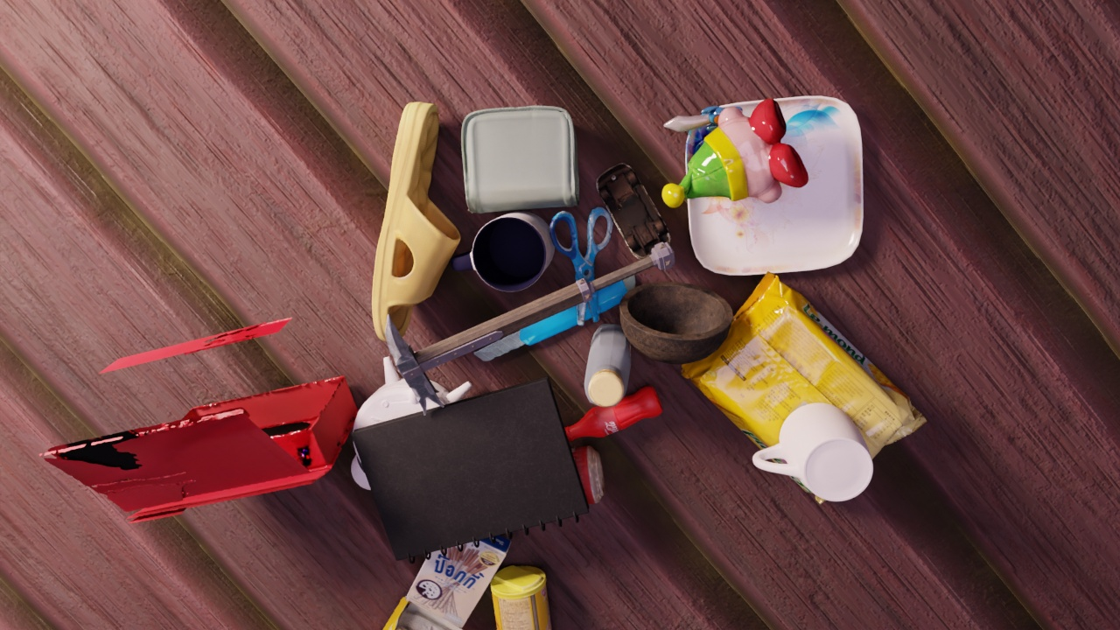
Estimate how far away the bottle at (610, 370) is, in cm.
86.1
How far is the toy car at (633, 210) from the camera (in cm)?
89.0
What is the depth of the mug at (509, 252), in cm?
88.0
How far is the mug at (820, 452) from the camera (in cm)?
82.8
